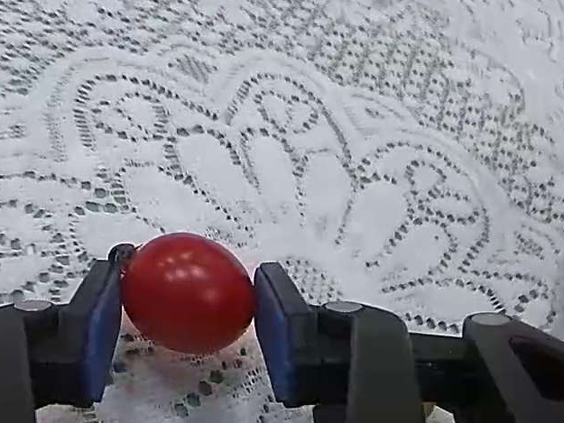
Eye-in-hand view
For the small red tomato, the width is three centimetres.
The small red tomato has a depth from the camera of fourteen centimetres.
